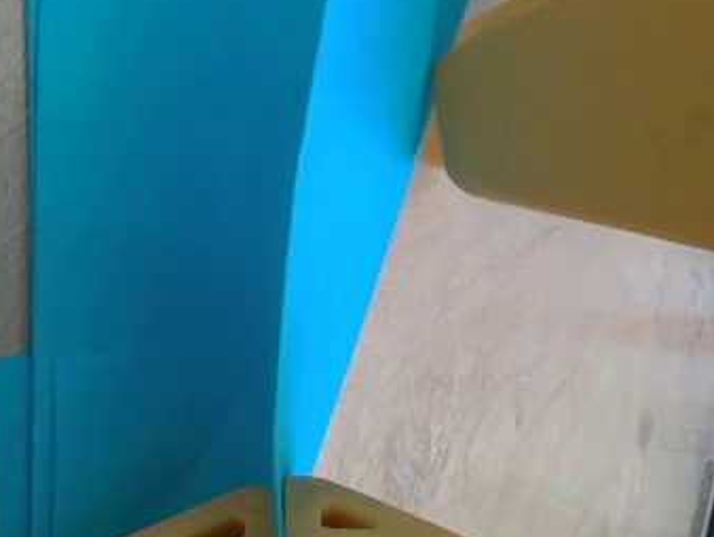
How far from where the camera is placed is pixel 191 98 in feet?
0.314

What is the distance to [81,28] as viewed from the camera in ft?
0.276

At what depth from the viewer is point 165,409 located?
0.097 meters

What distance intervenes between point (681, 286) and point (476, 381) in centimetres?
24.7

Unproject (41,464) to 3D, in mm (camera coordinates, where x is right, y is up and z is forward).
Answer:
(-33, -20, 84)

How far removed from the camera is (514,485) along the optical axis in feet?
0.682

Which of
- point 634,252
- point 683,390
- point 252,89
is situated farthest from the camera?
point 683,390

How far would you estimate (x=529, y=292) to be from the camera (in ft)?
0.704

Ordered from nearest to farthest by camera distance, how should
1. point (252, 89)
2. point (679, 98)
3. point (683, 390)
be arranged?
point (679, 98) < point (252, 89) < point (683, 390)

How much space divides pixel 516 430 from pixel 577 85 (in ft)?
0.462

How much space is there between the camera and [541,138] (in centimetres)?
8.4

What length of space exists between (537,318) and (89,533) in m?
0.153

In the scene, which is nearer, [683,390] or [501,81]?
[501,81]

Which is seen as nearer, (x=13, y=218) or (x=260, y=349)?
(x=13, y=218)

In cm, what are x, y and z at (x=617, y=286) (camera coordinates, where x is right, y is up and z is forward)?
(8.9, -0.6, 29.5)

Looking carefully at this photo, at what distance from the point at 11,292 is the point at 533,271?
0.521 ft

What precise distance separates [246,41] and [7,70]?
0.031m

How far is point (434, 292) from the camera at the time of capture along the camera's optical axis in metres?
0.167

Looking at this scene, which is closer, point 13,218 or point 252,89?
point 13,218

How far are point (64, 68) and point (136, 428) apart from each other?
1.62 inches

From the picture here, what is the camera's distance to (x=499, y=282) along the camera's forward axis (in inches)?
7.74

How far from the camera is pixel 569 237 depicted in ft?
0.806

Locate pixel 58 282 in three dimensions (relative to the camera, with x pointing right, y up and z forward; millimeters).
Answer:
(-31, -1, 84)
